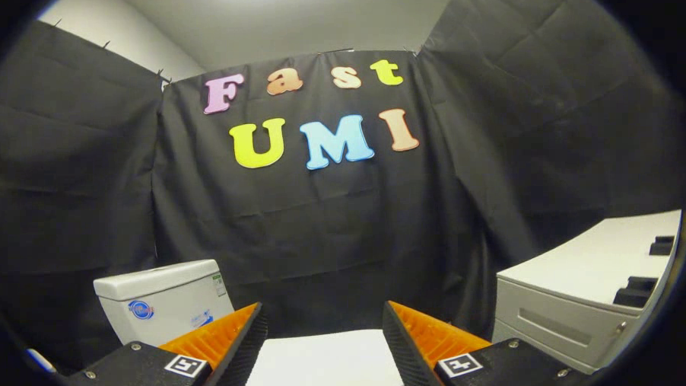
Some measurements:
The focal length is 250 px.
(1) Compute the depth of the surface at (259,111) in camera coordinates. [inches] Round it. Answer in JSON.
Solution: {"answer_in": 56}
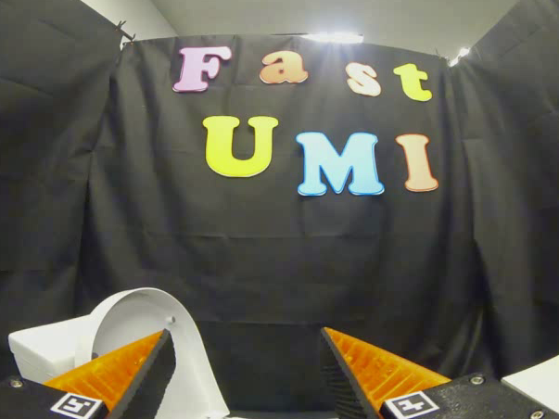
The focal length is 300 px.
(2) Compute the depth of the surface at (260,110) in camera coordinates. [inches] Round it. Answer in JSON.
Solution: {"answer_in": 53}
